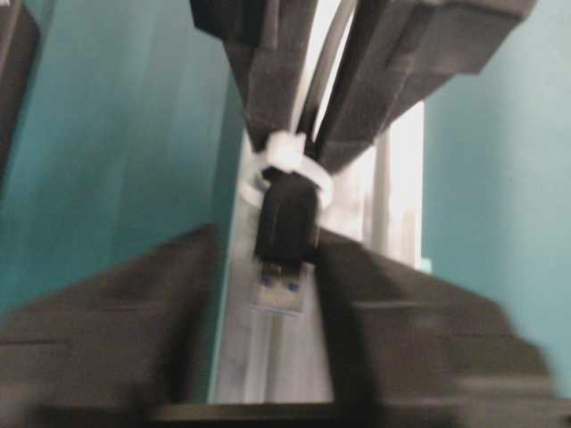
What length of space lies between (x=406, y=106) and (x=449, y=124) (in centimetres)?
11.6

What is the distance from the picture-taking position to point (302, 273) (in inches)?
5.98

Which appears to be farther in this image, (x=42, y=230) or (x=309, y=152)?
(x=42, y=230)

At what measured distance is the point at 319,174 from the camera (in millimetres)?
152

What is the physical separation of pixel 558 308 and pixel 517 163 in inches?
2.19

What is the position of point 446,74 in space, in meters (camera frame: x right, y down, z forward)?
(0.033, -0.025, 0.106)

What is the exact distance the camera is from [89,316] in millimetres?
88

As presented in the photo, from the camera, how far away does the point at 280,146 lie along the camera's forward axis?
14.3 centimetres

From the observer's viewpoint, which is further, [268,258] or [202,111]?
[202,111]

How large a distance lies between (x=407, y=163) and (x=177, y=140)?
85mm

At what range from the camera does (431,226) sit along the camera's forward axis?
0.685ft

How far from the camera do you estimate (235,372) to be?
0.562 feet

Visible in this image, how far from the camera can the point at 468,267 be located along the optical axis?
203 millimetres

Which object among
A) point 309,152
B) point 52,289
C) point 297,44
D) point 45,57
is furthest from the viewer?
point 45,57

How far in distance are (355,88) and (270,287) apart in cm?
6.1

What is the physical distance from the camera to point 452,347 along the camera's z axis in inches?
3.09

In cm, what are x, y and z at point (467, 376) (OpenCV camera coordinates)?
(2.5, 2.1, 7.3)

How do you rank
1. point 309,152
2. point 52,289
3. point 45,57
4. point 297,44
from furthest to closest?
point 45,57
point 52,289
point 309,152
point 297,44

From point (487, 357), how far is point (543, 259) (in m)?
0.146

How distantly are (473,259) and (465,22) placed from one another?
127 millimetres

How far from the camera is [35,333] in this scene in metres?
0.083

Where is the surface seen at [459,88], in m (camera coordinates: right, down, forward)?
(0.075, -0.048, 0.229)

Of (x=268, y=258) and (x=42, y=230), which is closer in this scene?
(x=268, y=258)
